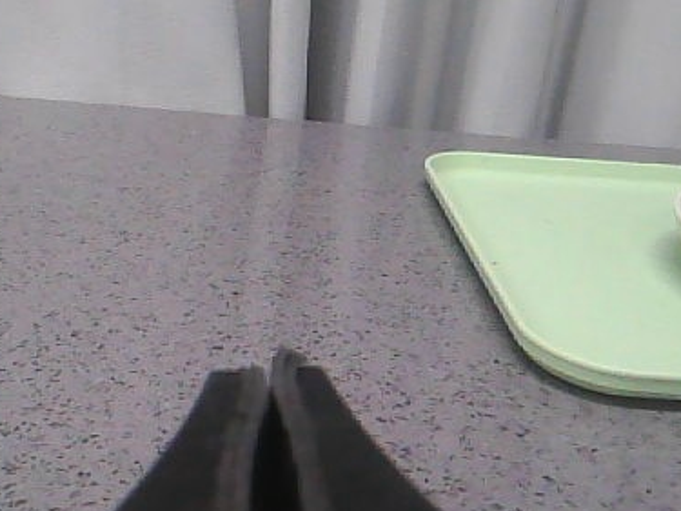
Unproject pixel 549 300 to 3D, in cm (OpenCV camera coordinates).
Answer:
(8.9, 1.9, 39.4)

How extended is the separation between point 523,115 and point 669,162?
104mm

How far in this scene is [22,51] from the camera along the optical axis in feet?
2.03

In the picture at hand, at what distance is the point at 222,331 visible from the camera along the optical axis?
0.34m

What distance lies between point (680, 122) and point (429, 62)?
0.620 ft

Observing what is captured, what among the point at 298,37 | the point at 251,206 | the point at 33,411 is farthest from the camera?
the point at 298,37

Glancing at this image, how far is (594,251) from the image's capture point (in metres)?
0.45

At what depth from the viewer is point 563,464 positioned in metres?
0.29

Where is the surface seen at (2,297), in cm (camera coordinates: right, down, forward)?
(-13.4, 1.7, 34.4)

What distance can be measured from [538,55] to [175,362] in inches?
17.27

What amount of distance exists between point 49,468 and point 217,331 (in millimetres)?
98

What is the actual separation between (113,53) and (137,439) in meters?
0.42

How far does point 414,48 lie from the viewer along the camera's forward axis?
0.67 metres

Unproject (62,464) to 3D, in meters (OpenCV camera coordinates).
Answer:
(-0.080, 0.060, 0.254)

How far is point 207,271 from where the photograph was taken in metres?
0.39

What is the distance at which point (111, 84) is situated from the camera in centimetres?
63.3

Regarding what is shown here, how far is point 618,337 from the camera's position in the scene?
36.8 centimetres

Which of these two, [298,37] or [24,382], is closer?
[24,382]

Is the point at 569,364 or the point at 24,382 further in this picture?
the point at 569,364

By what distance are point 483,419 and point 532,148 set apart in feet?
1.24

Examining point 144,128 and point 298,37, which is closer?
point 144,128

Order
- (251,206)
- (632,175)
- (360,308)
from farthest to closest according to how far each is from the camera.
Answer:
1. (632,175)
2. (251,206)
3. (360,308)

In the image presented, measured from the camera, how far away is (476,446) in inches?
11.38
